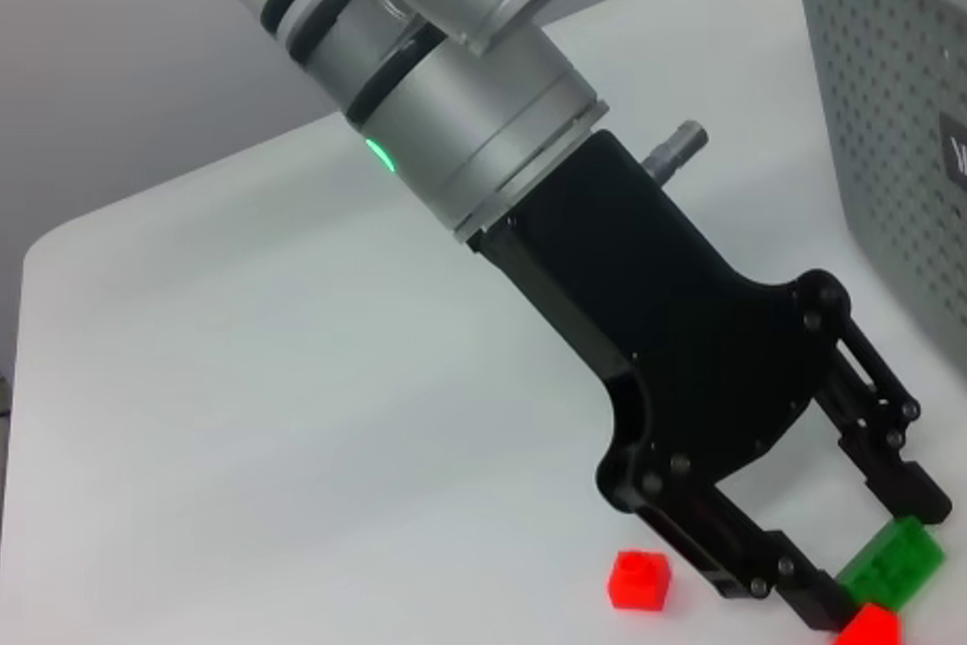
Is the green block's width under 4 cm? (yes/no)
Yes.
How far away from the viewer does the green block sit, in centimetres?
36.7 cm or so.
